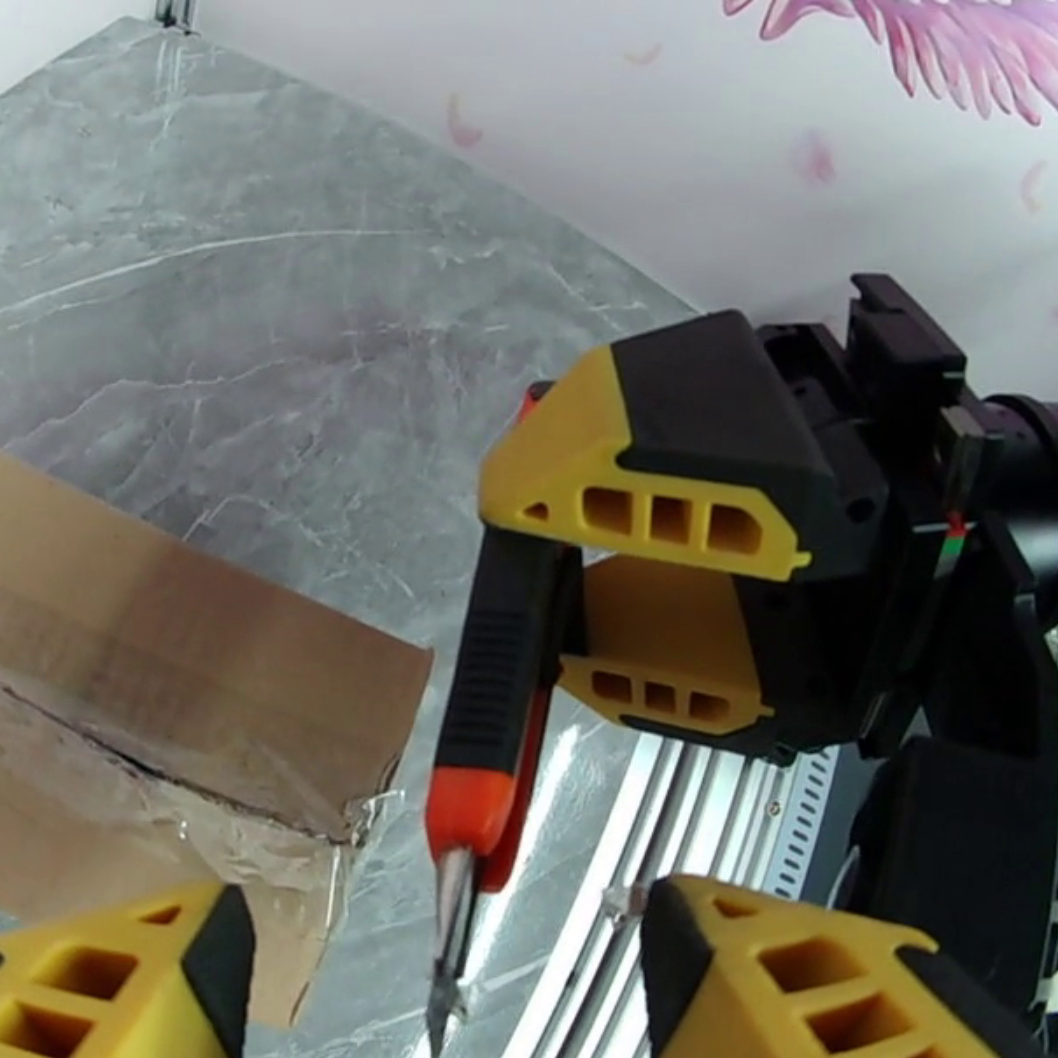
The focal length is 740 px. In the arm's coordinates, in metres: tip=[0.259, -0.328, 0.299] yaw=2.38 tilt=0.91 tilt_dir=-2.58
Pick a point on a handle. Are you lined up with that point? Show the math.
Handle: at (496, 701)
Going straight down, the gripper lands at: (433, 899)
Offset right in the picture: about 0.011 m
Offset up in the picture: about 0.032 m
Picture right, in the arm's axes = (cos(yaw), sin(yaw)) = (cos(2.38), sin(2.38)) = (-0.724, 0.690)
Picture up, in the arm's axes = (-sin(yaw), cos(yaw)) = (-0.690, -0.724)
Move = offset right * picture right + offset up * picture up = 0.011 * (-0.724, 0.690) + 0.032 * (-0.690, -0.724) = (-0.030, -0.016) m
Goal = tip + move = (0.259, -0.328) + (-0.030, -0.016) = (0.229, -0.344) m
Length of the move = sqrt((-0.030)^2 + (-0.016)^2) = 0.034 m
Lined up (within 0.02 m)? 0.034 >= 0.02, so no
